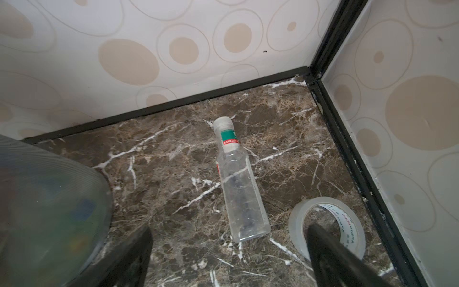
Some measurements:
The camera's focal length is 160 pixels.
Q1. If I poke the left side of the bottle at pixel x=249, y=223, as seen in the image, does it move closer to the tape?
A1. yes

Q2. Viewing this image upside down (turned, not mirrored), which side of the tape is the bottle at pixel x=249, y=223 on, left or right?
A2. right

